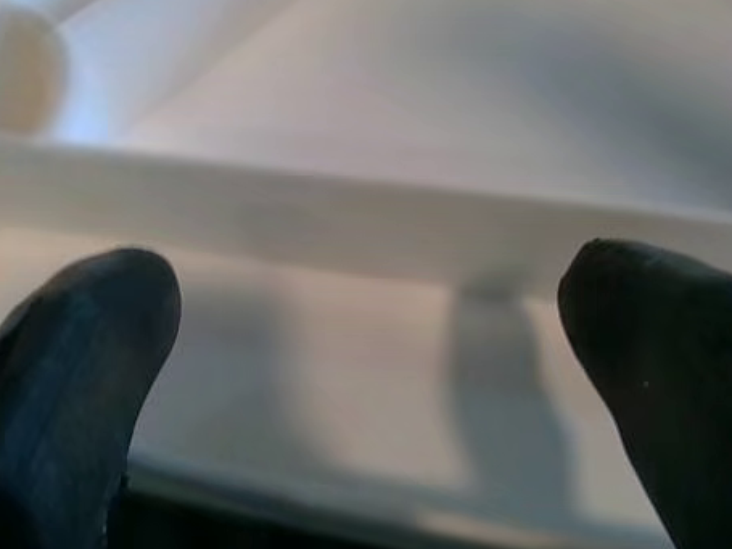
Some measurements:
**Estimate depth: the surface at (x=258, y=400). Report lengths in centimeters. No need to be exact.**
~12 centimeters

**Are the camera and the surface at (x=73, y=319) separated by more than 14 centimeters?**
no

**Looking at this photo, is the surface at (x=414, y=458) or the surface at (x=637, y=308) farther from where the picture was taken?**
the surface at (x=414, y=458)

**Which one is deeper in the image, the surface at (x=481, y=308) or the surface at (x=118, y=330)?**
the surface at (x=481, y=308)

**Tell me the distance between the camera and the surface at (x=319, y=472). Report lengths in centimeters. No need to be exact.**
~12 centimeters

**how far between the surface at (x=637, y=308) and the surface at (x=319, y=472)
Report lengths in centimeters. No need to be exact.**
~6 centimeters

**If I drew a straight line from the surface at (x=414, y=458) to the surface at (x=481, y=308), how long would it be (centimeters)? No need to be exact.**
~3 centimeters

